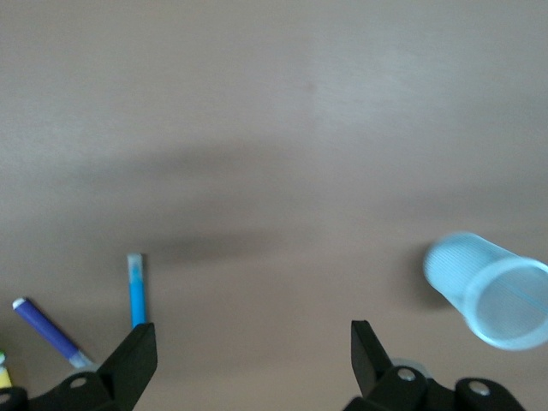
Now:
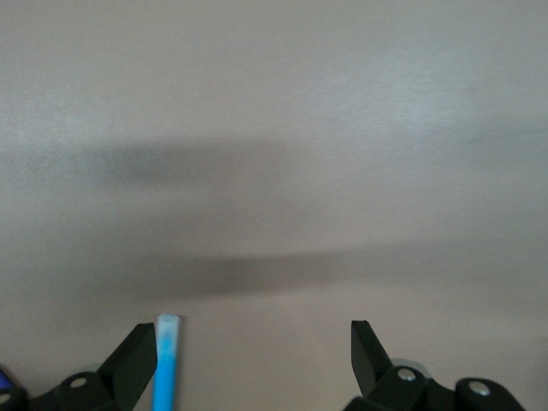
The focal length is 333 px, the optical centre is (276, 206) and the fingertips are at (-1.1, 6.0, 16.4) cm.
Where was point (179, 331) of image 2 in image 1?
[144, 264]
